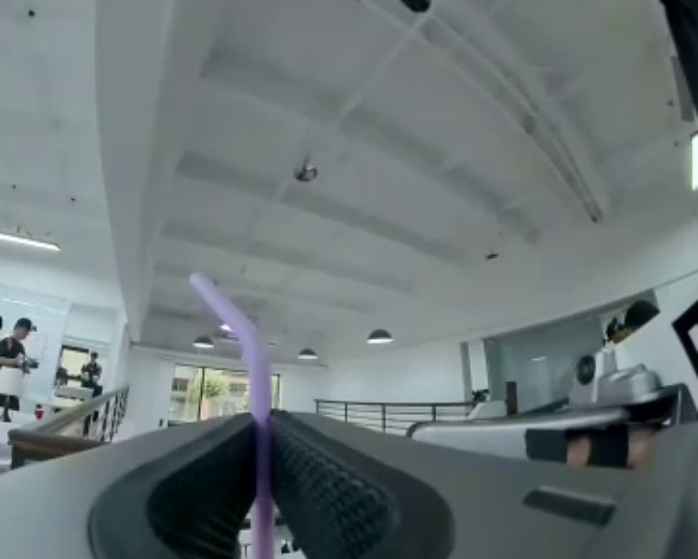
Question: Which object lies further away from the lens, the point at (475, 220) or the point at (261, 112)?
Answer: the point at (475, 220)

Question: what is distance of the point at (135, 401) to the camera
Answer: 5.39 metres

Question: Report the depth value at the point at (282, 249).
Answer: 4.94 metres

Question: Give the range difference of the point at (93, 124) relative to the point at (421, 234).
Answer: -2.85 metres

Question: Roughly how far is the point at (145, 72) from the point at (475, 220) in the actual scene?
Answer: 4.69 metres

